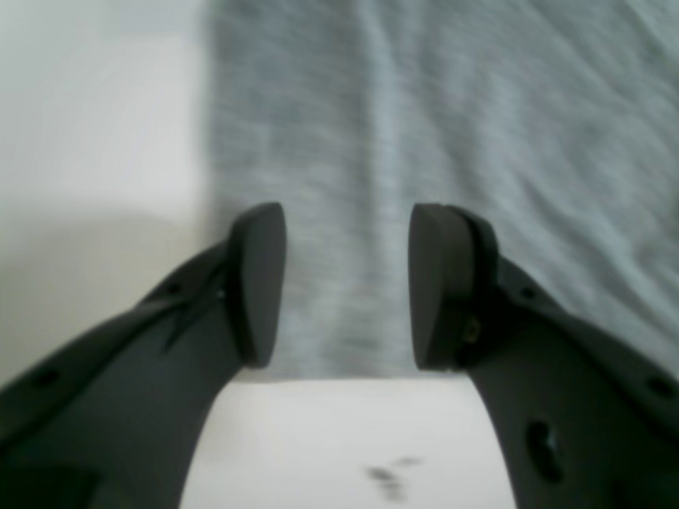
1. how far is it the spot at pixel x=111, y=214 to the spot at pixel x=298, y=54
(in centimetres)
Approx. 10 cm
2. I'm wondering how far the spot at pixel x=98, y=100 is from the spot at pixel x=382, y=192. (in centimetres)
Approx. 13 cm
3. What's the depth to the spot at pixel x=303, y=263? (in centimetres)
Approx. 15 cm
